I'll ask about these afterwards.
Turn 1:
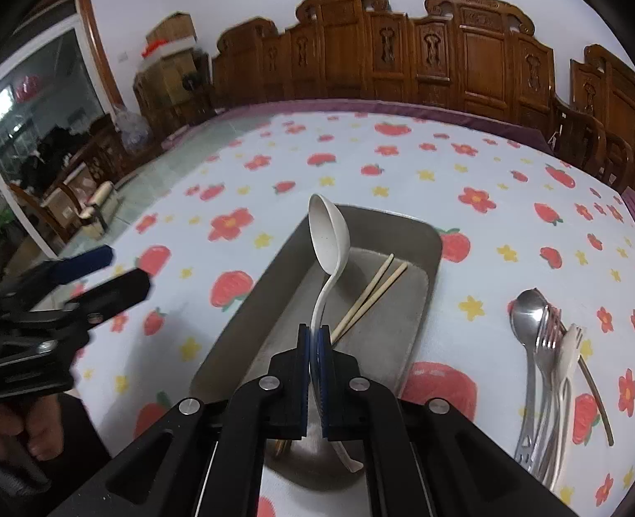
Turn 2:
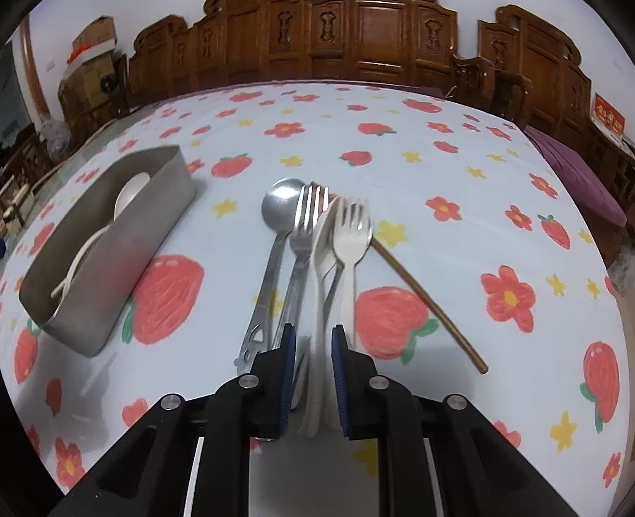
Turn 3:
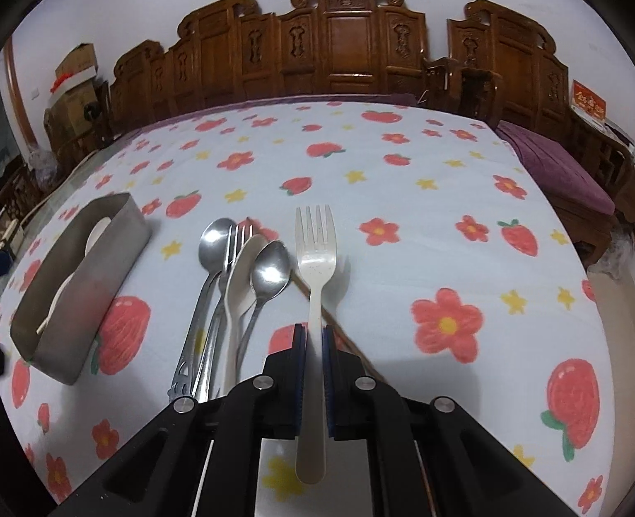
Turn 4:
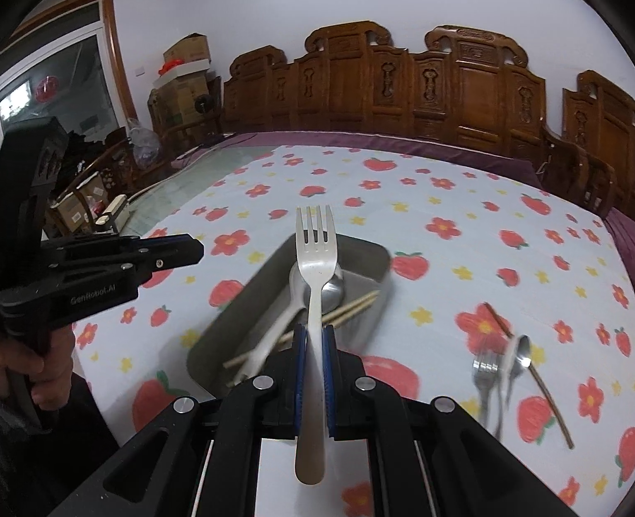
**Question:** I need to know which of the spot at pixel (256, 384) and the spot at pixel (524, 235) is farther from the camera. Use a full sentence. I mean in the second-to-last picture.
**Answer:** Checking the spot at pixel (256, 384) against the spot at pixel (524, 235), the farther from the camera turns out to be the spot at pixel (524, 235).

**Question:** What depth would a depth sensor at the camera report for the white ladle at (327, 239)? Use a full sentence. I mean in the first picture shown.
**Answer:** The white ladle at (327, 239) lies at roughly 0.170 metres from the camera.

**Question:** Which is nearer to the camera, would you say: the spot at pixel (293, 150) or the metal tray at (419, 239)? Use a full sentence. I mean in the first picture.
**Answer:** Of the spot at pixel (293, 150) and the metal tray at (419, 239), the lower depth value goes to the metal tray at (419, 239).

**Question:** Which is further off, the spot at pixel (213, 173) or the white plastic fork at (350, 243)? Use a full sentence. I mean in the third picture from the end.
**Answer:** Of the spot at pixel (213, 173) and the white plastic fork at (350, 243), the camera is farther from the spot at pixel (213, 173).

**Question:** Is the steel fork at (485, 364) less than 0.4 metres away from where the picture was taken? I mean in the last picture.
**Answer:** yes

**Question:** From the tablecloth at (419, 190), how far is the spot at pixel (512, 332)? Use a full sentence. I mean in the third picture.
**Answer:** The tablecloth at (419, 190) and the spot at pixel (512, 332) are 0.175 metres apart.

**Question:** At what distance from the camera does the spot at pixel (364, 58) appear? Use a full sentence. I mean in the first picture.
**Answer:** The spot at pixel (364, 58) appears at a camera distance of 0.969 metres.

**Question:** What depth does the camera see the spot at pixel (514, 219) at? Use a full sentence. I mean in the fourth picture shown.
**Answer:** The z-distance from the camera to the spot at pixel (514, 219) is 0.363 metres.

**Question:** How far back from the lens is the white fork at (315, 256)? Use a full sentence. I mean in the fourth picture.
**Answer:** The distance from the camera to the white fork at (315, 256) comes out to 0.155 metres.

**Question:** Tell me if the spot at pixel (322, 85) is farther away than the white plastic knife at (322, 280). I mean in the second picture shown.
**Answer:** yes

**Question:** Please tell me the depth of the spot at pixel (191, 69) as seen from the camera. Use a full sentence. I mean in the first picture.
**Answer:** As far as I can tell, the spot at pixel (191, 69) is 1.358 metres from the camera.

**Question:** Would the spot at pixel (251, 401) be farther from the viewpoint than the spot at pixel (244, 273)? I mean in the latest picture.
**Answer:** no

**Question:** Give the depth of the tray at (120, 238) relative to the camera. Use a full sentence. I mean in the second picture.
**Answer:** The distance from the camera to the tray at (120, 238) comes out to 0.151 metres.

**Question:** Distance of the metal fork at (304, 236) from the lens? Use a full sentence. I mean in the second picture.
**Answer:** From the lens, the metal fork at (304, 236) is about 0.187 metres away.

